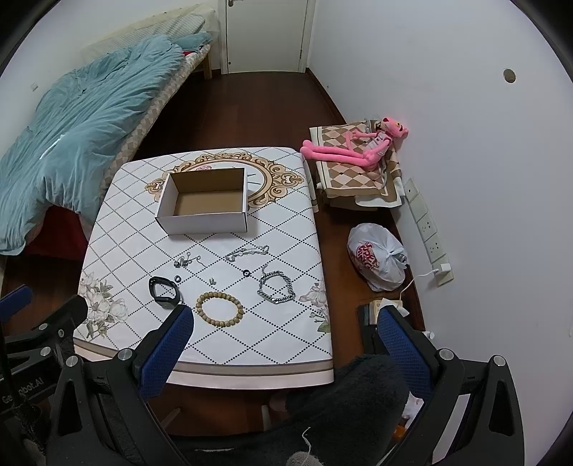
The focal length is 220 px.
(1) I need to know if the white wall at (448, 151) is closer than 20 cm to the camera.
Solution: No
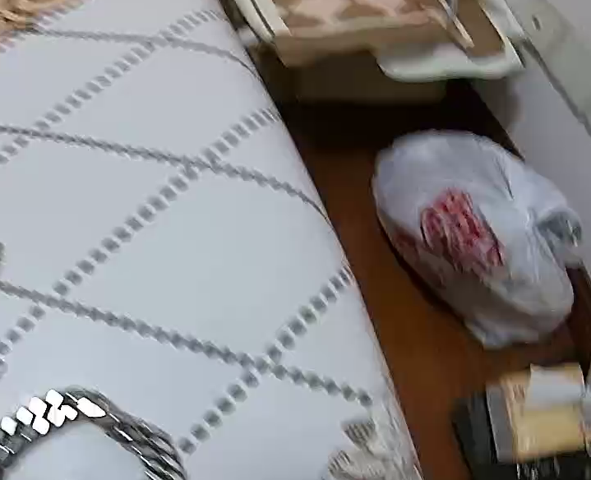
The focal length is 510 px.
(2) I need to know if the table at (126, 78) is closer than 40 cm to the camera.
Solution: Yes
